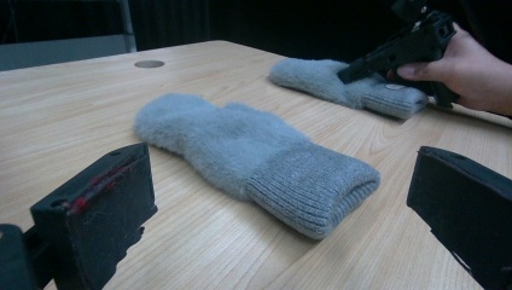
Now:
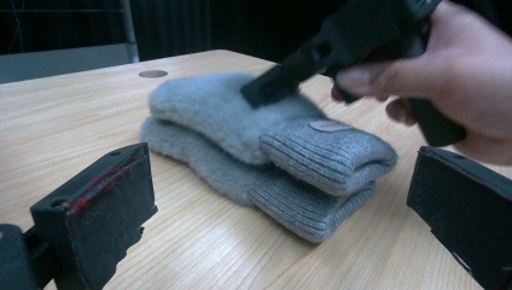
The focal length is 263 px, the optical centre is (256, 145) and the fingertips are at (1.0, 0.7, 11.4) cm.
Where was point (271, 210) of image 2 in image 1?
[269, 206]
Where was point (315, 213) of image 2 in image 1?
[316, 208]
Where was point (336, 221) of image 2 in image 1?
[338, 216]
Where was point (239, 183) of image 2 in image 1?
[236, 177]
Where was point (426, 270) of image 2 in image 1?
[433, 269]
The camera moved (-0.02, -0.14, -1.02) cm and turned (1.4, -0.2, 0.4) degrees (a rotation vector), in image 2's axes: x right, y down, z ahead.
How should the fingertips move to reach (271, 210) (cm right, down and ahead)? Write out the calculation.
In image 1: (269, 206)
Lens distortion: small
With the camera's turn undone = (269, 206) rotated by (-1.4, 0.2, -0.4) degrees = (270, 213)
Parallax in y = 213 - 210 = 3 px, too small to triangulate
Estimated depth ~ 18.0 cm
Right of the camera = (x - centre x) * depth / focal length = (271 - 256) * 18.0 / 263 = 1.0 cm
Down from the camera = (y - centre y) * depth / focal length = (210 - 145) * 18.0 / 263 = 4.4 cm
Offset = (right, down, depth) - fingertips = (1.0, 4.4, 18.0) - (1.0, 0.7, 11.4) = (0.0, 3.7, 6.6) cm
Is that point where the fingertips would close? no
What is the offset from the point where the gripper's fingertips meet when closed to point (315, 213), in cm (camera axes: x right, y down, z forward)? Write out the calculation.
In image 1: (316, 208)
Lens distortion: small
With the camera's turn undone = (316, 208) rotated by (-1.4, 0.2, -0.4) degrees = (318, 214)
Parallax in x = 318 - 315 = 3 px, too small to triangulate
Estimated depth ~ 16.3 cm
Right of the camera = (x - centre x) * depth / focal length = (315 - 256) * 16.3 / 263 = 3.7 cm
Down from the camera = (y - centre y) * depth / focal length = (213 - 145) * 16.3 / 263 = 4.2 cm
Offset = (right, down, depth) - fingertips = (3.7, 4.2, 16.3) - (1.0, 0.7, 11.4) = (2.7, 3.5, 4.9) cm
Is that point where the fingertips would close? no
